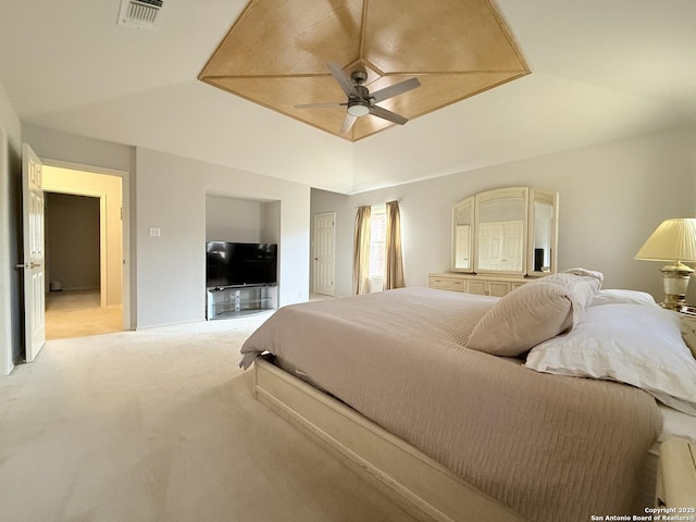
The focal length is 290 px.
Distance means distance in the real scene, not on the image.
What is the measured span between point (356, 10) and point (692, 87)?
2.72m

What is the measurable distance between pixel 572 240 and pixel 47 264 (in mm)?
10208

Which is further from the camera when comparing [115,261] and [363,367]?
[115,261]

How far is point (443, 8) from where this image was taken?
2.08m

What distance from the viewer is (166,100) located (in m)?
3.17

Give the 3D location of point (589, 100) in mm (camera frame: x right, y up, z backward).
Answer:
(2355, 1561, -2859)

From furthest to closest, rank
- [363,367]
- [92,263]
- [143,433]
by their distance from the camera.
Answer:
[92,263]
[143,433]
[363,367]

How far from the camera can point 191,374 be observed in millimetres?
2549

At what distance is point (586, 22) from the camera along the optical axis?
1903 millimetres

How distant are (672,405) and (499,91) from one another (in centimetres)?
310

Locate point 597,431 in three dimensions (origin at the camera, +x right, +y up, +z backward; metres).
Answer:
(0.70, -0.48, -0.82)

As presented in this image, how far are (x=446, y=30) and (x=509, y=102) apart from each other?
1.26 meters

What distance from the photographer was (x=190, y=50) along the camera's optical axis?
7.94ft

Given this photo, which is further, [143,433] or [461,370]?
[143,433]

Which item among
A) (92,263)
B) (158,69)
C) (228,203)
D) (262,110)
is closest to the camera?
(158,69)

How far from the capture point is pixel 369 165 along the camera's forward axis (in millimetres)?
5113

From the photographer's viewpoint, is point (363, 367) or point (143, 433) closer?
point (363, 367)

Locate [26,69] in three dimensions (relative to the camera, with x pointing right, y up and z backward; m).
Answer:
(-2.50, 1.49, -2.28)

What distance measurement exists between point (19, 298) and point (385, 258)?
483cm

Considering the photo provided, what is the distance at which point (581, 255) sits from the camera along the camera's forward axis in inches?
141

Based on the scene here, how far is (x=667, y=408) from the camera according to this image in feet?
2.84

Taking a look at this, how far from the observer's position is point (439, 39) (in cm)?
239

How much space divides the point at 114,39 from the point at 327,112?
83.3 inches
